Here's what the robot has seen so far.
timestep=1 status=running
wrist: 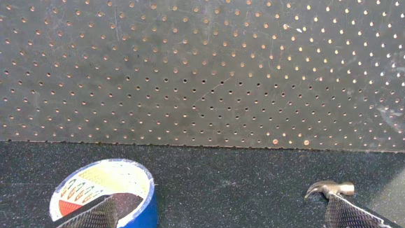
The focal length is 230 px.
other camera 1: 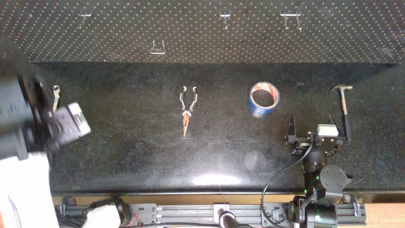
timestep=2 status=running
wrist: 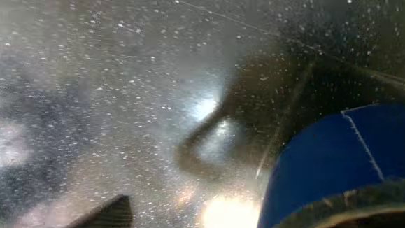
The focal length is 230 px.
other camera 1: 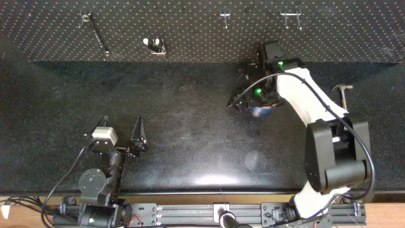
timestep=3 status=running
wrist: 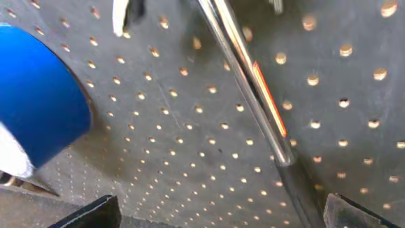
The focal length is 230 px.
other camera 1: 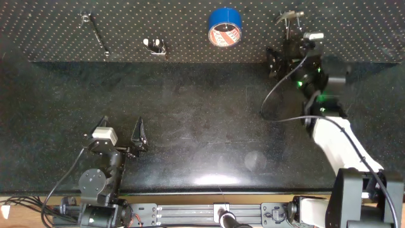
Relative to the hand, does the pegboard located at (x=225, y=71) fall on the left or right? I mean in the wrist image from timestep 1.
Easy: left.

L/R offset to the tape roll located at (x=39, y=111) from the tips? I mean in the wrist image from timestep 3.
Roughly 123 mm to the left.

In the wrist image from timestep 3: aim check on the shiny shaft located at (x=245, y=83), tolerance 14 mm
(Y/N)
N.

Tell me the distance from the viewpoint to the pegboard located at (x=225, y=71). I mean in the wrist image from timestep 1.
It's 304 mm away.

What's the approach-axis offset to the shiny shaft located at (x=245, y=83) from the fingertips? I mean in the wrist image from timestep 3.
44 mm or so.

